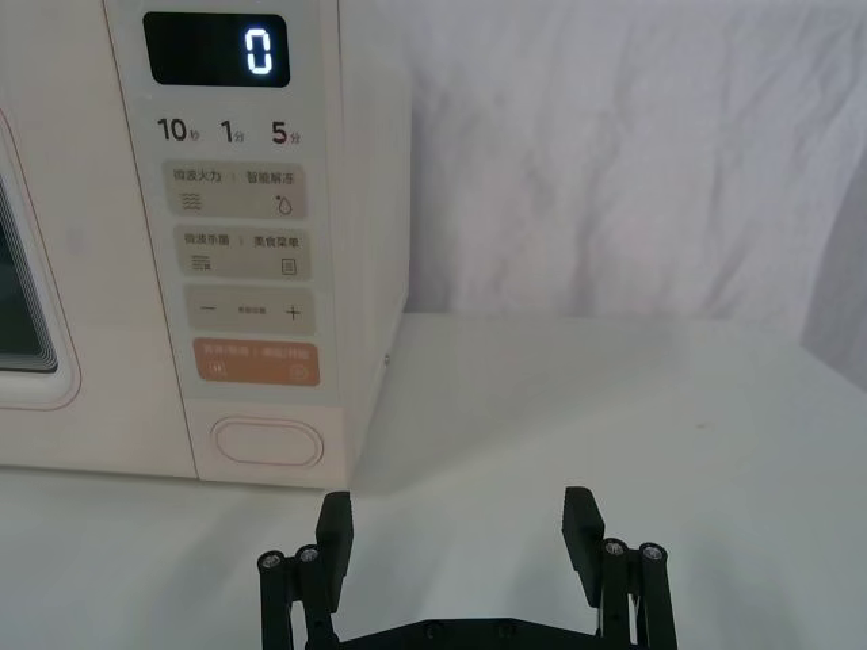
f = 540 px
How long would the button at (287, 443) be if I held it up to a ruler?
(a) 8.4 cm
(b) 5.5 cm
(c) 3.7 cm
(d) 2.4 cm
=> b
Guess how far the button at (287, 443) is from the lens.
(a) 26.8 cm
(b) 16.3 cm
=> a
